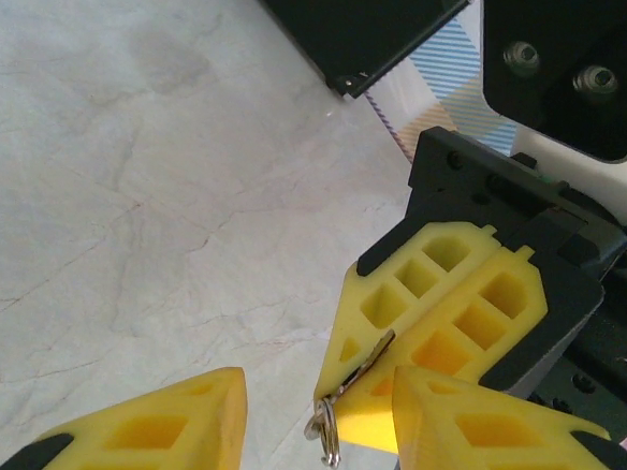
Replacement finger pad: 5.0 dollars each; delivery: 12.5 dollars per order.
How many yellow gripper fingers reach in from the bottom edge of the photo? Two
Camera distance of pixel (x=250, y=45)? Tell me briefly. The depth of pixel (x=250, y=45) is 0.488 meters.
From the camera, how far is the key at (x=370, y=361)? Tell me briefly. In camera coordinates, the key at (x=370, y=361) has a depth of 0.099 meters.
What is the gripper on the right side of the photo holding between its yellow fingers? A thin metal piece, like a key, with a ring
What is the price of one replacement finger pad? 5.0 dollars
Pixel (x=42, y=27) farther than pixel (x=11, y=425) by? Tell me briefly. Pixel (x=42, y=27) sits deeper in the scene than pixel (x=11, y=425), by 0.107 meters.
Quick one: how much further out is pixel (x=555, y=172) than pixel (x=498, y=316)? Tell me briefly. Pixel (x=555, y=172) sits deeper in the scene than pixel (x=498, y=316), by 0.035 meters.
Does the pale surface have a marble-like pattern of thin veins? Yes, thin veins run across the pale surface.
